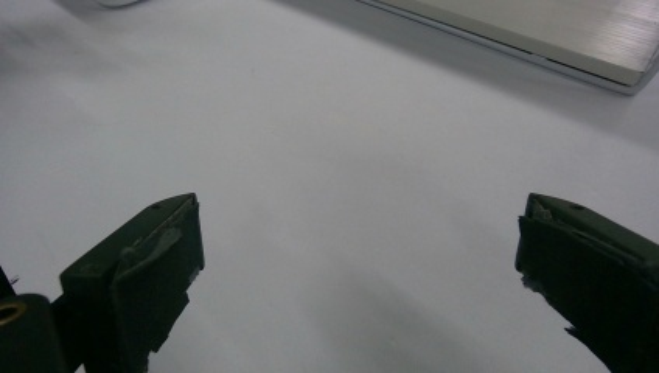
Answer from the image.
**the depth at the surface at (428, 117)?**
approximately 20.4cm

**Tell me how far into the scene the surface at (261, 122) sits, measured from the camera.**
approximately 20.7cm

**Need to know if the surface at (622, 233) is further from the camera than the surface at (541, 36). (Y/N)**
N

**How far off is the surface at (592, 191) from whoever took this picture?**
approximately 16.7cm

